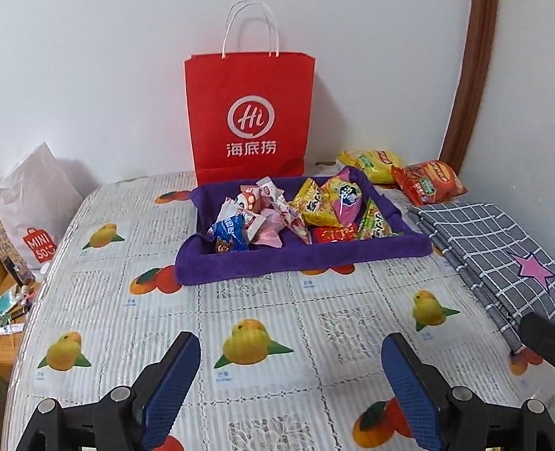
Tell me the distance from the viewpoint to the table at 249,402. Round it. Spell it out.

twenty-four centimetres

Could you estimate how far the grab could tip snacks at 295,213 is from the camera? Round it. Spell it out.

forty-two centimetres

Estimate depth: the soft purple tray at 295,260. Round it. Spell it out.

thirty-eight centimetres

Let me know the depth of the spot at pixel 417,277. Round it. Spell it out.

thirty-nine centimetres

